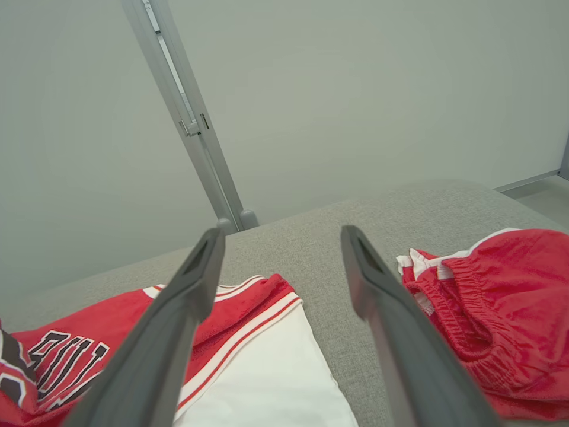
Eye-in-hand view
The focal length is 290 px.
distance from camera to the couch seen at x=320, y=249?
A: 0.356 m
B: 0.246 m
A
Which of these is closer to the viewer: the shorts seen at x=533, y=308 or the spot at pixel x=309, y=41?
A: the spot at pixel x=309, y=41
B: the shorts seen at x=533, y=308
B
need distance the shorts seen at x=533, y=308 to the couch seen at x=320, y=249
A: 0.095 m
B: 0.200 m
C: 0.421 m
B
the depth at the spot at pixel x=200, y=80?
A: 5.375 m
B: 1.163 m
C: 2.501 m
D: 0.541 m
D
The spot at pixel x=287, y=79 is how far from the camera?
A: 1.157 m
B: 0.814 m
C: 0.403 m
D: 0.573 m
D
